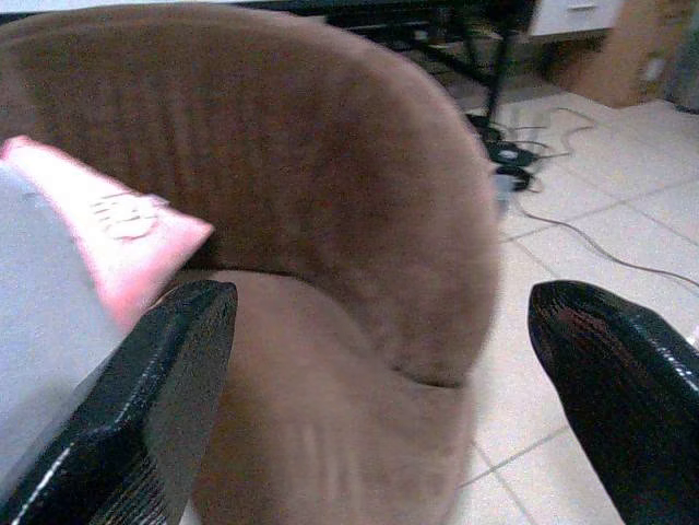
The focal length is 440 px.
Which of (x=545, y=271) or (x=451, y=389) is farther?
(x=545, y=271)

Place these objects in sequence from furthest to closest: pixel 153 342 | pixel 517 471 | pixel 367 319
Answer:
pixel 517 471 → pixel 367 319 → pixel 153 342

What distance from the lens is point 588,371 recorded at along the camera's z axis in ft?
0.266

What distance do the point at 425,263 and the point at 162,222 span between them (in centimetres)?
36.8

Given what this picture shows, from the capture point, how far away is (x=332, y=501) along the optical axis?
1.371 feet

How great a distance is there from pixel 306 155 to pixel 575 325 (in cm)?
50.8

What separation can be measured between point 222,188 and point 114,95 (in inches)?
7.85

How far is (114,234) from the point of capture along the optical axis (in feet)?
1.768

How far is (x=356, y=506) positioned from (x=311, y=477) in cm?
5.0

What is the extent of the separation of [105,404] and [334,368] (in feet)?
1.624

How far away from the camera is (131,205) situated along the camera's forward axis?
0.574 meters

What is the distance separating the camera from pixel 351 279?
540mm

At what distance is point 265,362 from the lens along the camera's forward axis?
533 millimetres

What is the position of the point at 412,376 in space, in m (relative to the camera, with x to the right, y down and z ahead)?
(0.075, 0.137, 0.518)

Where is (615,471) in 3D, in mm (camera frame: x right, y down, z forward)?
(46, 36, 76)

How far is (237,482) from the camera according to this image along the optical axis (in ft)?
1.378

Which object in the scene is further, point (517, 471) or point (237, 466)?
point (517, 471)

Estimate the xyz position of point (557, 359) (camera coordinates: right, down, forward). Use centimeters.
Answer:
(4.3, 2.1, 9.1)

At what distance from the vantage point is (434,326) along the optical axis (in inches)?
18.16

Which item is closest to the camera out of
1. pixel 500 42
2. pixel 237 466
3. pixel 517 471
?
pixel 237 466

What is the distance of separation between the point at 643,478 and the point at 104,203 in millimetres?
590

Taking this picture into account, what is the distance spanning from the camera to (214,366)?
8.8cm
